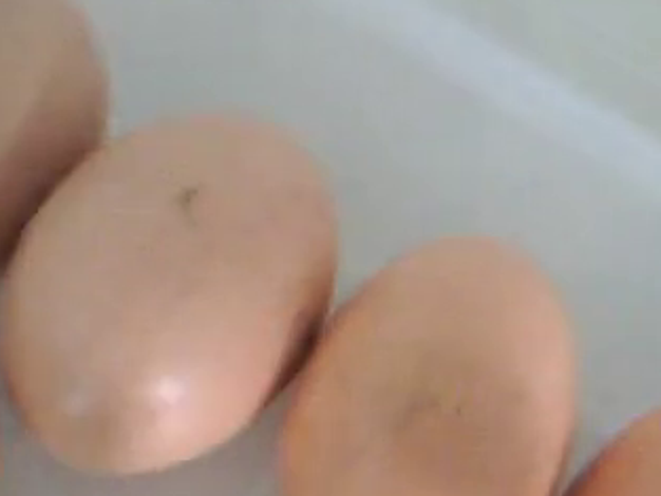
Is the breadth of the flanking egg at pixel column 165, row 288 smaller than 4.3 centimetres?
No.
